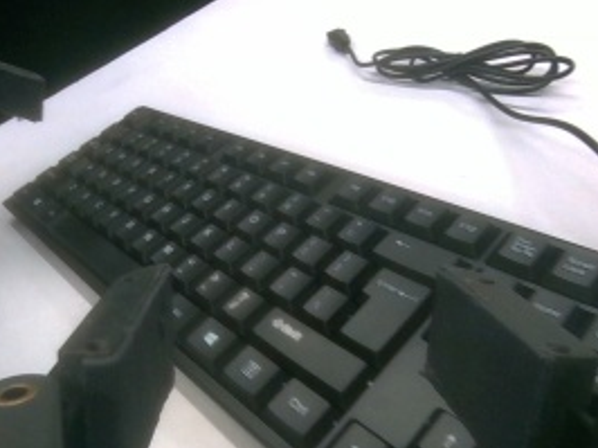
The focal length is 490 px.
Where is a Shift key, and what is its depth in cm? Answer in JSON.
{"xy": [306, 350], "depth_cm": 17.4}
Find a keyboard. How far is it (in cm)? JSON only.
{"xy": [306, 248], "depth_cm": 20.7}
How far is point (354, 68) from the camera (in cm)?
36.3
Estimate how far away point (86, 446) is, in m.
0.068
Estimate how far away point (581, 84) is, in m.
0.270
